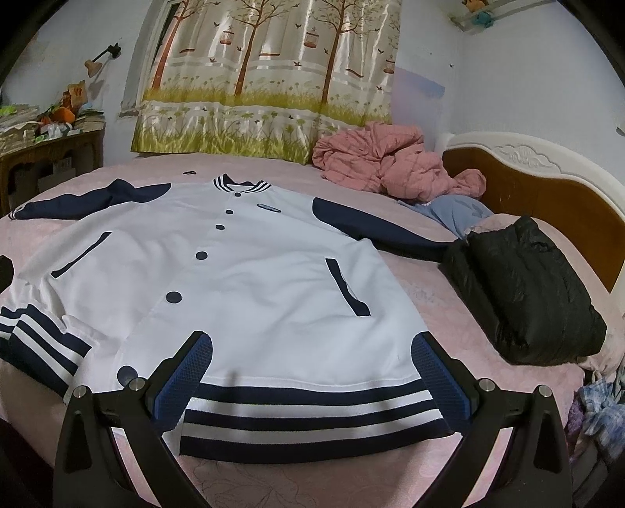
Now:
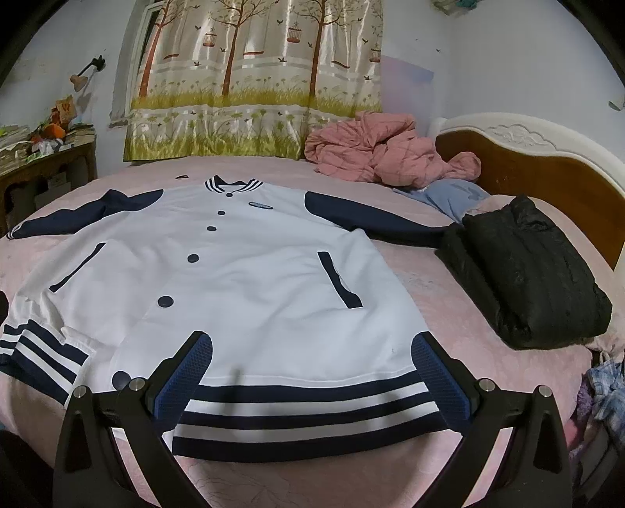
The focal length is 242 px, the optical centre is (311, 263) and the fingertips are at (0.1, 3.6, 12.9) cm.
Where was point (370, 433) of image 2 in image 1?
[374, 438]
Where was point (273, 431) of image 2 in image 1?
[278, 433]
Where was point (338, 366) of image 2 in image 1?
[345, 371]
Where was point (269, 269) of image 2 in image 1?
[275, 272]
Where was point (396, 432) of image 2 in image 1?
[399, 437]
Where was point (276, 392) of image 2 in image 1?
[281, 394]
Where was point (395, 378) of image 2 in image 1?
[400, 385]
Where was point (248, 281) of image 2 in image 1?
[254, 283]
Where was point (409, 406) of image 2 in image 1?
[413, 412]
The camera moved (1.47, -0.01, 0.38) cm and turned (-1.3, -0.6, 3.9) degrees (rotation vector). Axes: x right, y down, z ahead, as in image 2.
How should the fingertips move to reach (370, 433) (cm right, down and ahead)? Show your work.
In image 1: (374, 438)
Lens distortion: too large to triangulate
Estimated depth: about 14.3 cm
Right of the camera: about 4.4 cm
Down from the camera: about 12.8 cm
From the fingertips = (right, down, depth) - fingertips = (4.4, 12.8, 14.3) - (0.1, 3.6, 12.9) = (4.3, 9.2, 1.4) cm
Between the fingers? no
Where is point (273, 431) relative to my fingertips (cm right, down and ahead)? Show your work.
In image 1: (278, 433)
Lens distortion: too large to triangulate
Estimated depth: about 14.1 cm
Right of the camera: about -2.7 cm
Down from the camera: about 12.1 cm
From the fingertips = (right, down, depth) - fingertips = (-2.7, 12.1, 14.1) - (0.1, 3.6, 12.9) = (-2.8, 8.5, 1.2) cm
Between the fingers? no
